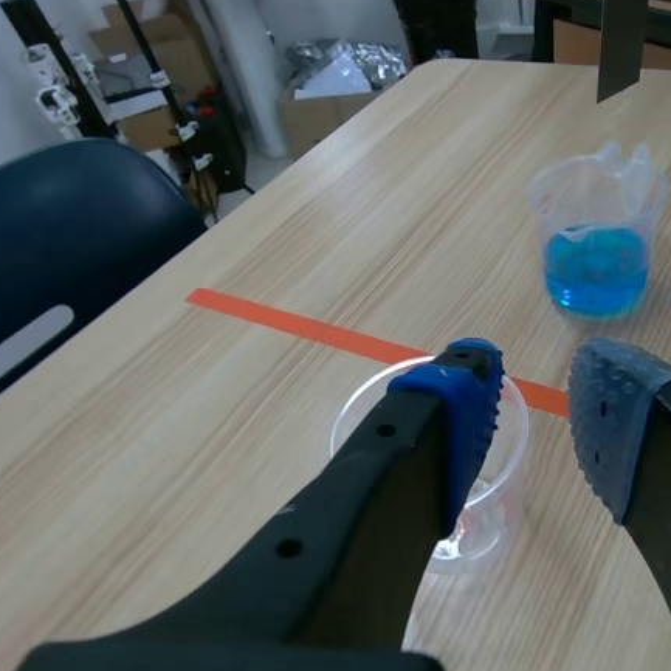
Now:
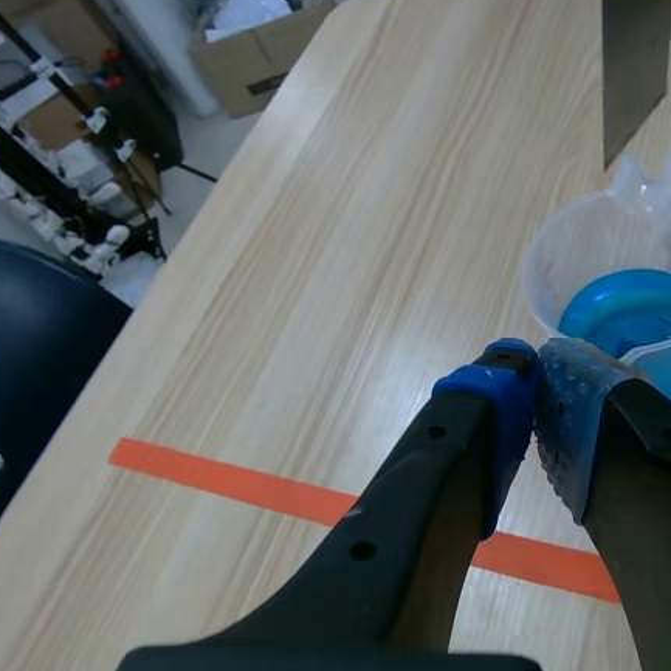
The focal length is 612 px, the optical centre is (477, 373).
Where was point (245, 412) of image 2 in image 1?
[301, 283]
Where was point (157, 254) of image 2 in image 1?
hidden
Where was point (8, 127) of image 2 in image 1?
[108, 122]
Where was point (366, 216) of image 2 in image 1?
[419, 185]
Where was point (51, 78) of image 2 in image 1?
[164, 88]
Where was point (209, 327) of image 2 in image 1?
[284, 232]
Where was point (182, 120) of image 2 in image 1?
[251, 157]
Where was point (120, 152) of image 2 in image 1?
[197, 162]
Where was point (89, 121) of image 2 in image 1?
[180, 130]
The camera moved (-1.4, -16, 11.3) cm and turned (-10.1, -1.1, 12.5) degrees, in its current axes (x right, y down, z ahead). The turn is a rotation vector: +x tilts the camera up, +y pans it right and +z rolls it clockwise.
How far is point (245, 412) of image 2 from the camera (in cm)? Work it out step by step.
In image 1: (301, 283)
Lens distortion: small
Without the rotation = (301, 283) rotated by (10.1, 1.1, -12.5) degrees = (280, 212)
Disparity in y = 212 - 412 = -200 px
Pixels from centre = 212 - 373 = -161 px
Depth = (focal length * move down - pixels from centre * move ahead) / disparity = (612 * (-16) - (-161) * 11.3) / (-200) = (-9792 - (-1819.3)) / (-200) = -7972.7 / (-200) = 39.9 cm
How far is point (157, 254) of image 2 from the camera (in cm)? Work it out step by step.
In image 1: hidden, so can't triangulate
Depth: about 174.9 cm
